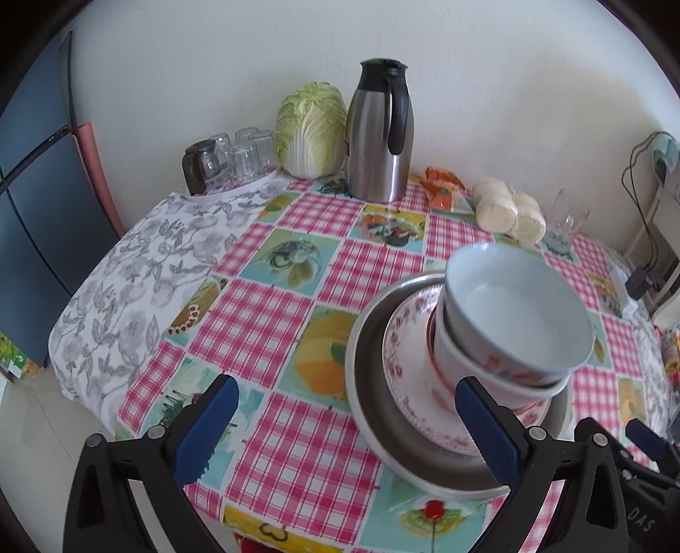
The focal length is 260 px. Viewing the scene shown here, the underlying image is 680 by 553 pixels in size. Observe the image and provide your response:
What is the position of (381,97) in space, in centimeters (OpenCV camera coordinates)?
(5.9, -32.5, 32.3)

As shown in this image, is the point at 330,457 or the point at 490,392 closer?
the point at 490,392

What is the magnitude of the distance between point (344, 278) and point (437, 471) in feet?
0.830

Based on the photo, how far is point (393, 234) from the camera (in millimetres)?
401

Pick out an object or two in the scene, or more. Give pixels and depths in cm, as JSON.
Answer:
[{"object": "white bowl", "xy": [518, 314], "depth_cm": 15.9}, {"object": "metal basin", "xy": [366, 383], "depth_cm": 20.1}, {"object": "cabbage", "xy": [310, 127], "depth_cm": 40.3}, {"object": "steel thermos", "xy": [380, 132], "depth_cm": 36.6}, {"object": "floral plate", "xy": [403, 340], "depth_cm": 24.3}, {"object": "tray", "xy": [242, 186], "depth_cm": 49.0}]

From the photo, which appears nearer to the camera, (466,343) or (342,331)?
(466,343)

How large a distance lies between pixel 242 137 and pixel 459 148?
52.9cm

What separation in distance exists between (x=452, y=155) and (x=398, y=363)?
53.9 cm

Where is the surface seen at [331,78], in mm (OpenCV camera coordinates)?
(-29, -512, 442)

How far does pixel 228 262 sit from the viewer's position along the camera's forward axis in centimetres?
36.3

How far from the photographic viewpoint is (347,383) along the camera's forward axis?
0.642 ft

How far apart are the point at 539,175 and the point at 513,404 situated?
0.628m

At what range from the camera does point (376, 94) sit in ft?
1.056

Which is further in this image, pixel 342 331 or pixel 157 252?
pixel 157 252

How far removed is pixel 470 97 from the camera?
39.2cm

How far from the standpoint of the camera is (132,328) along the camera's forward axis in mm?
285

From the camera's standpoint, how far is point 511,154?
1.493 ft

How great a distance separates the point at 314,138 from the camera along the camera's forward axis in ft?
1.383
